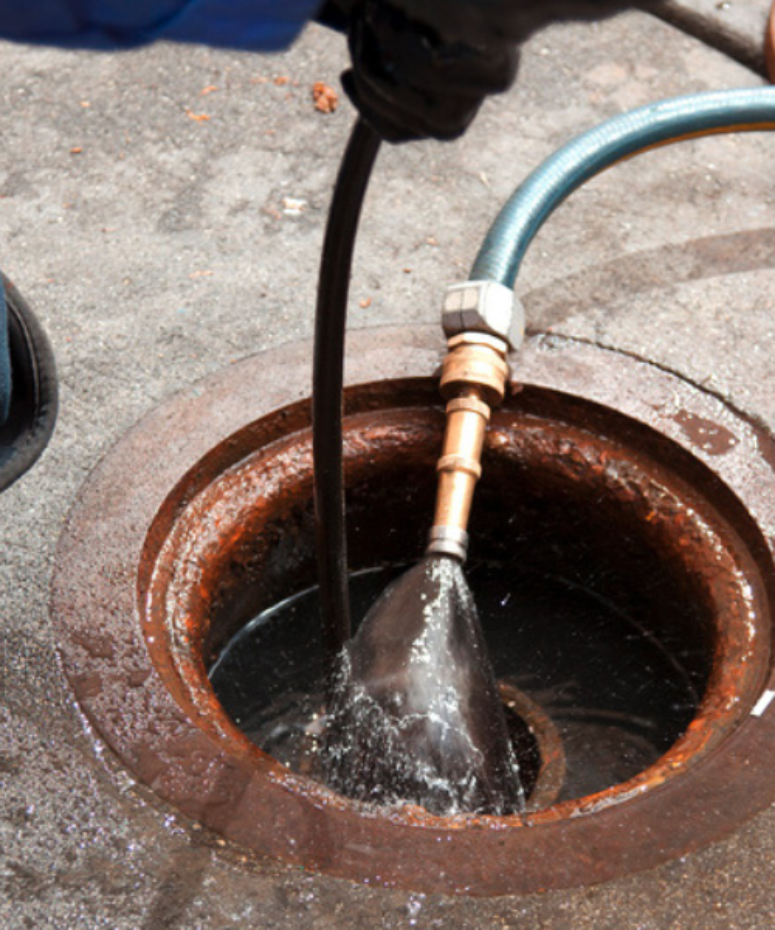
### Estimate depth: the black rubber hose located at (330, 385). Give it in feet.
3.4 feet.

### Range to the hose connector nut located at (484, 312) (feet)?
4.1 feet.

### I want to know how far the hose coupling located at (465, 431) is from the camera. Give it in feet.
4.1 feet.

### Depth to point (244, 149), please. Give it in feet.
4.9 feet.

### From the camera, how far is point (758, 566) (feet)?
4.0 feet.

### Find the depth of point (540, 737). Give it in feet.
4.5 feet.

